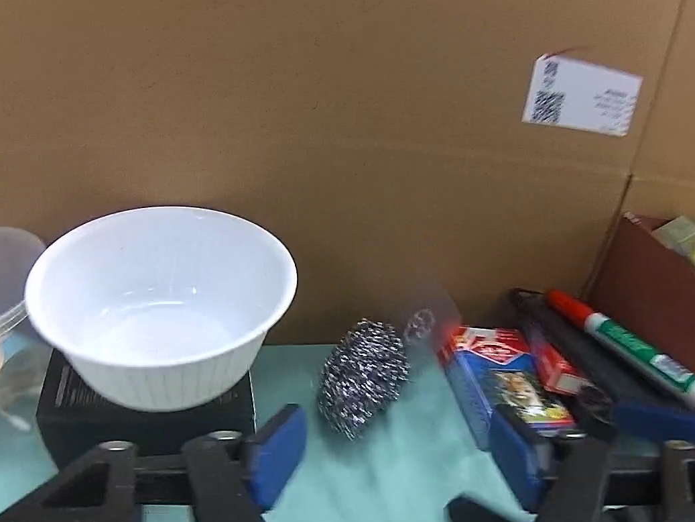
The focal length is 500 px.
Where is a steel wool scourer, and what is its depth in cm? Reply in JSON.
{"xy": [364, 384], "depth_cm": 24.1}
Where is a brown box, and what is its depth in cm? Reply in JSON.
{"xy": [693, 323], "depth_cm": 25.9}
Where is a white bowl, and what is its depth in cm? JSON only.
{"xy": [163, 301], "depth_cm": 23.1}
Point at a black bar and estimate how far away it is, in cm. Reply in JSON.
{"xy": [600, 369], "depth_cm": 26.8}
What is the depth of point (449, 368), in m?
0.297
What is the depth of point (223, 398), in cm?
20.1
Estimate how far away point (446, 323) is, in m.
0.295
